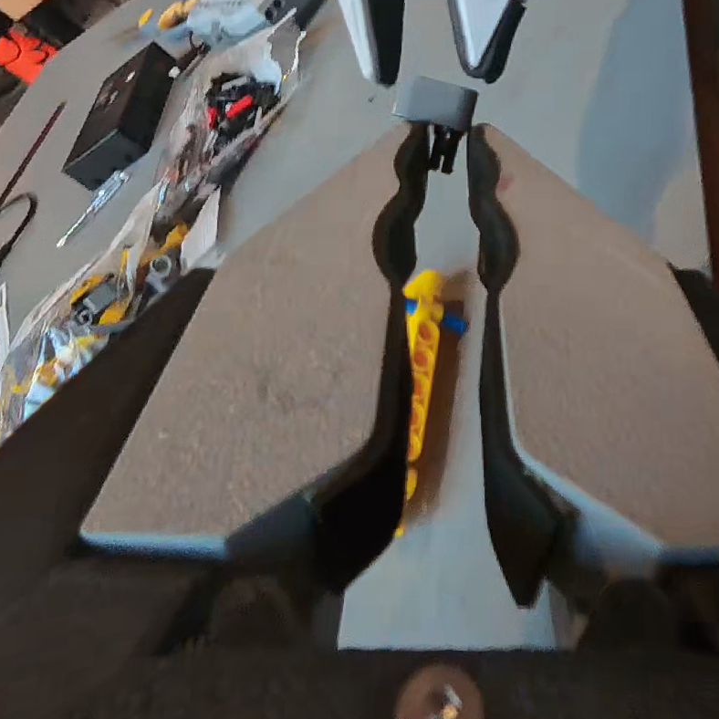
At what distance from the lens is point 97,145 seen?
47.2cm

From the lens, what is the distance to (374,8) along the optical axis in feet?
0.444

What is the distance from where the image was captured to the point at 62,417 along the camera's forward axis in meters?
0.082

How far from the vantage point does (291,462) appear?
0.249ft

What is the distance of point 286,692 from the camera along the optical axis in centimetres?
5.8

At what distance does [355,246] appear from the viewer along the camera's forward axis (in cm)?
9.8

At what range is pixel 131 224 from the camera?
350 millimetres

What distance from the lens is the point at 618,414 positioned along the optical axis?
0.249 ft

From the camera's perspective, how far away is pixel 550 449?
7.4cm
